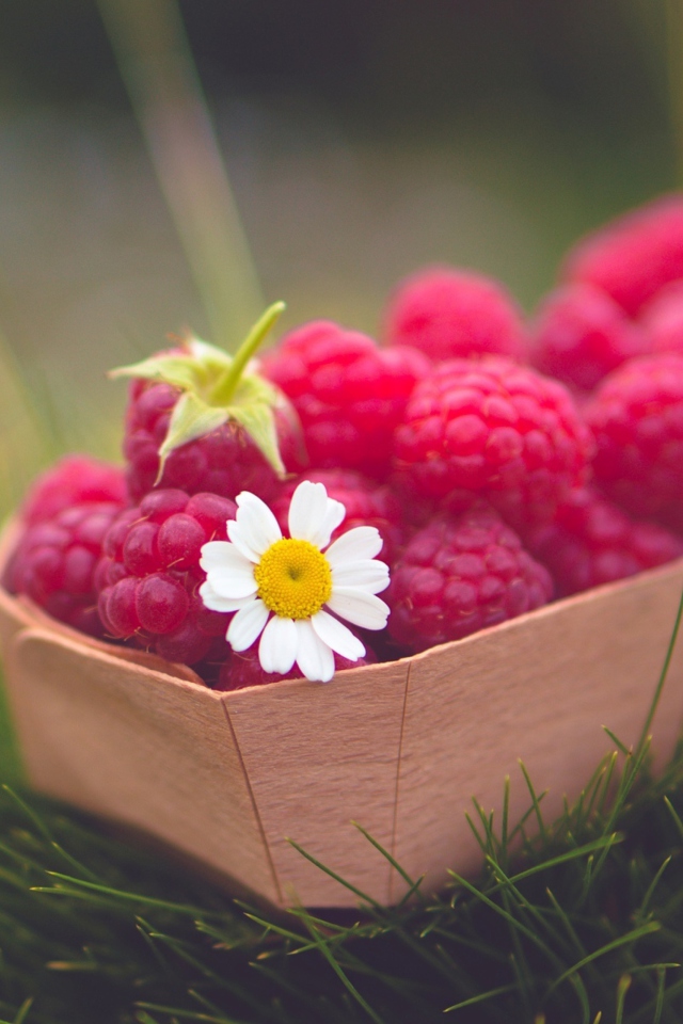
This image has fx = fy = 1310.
Query: the green stem at (244, 355), width
Measure in centimeters.
Result: Around 0.2 centimeters
Query: How far do you reckon the white petal at (314, 514) is from the green stem at (244, 355) in centimeters?
Result: Around 2.3 centimeters
Query: What's the physical length of the green stem at (244, 355) in centimeters?
Result: Around 1.4 centimeters
Query: Find the true width of the red raspberry at (493, 440). Measure in centimeters.
Result: Around 2.2 centimeters
Query: The daisy flower at (296, 582) — how wide is it in reality in centimeters?
Result: Around 1.9 centimeters
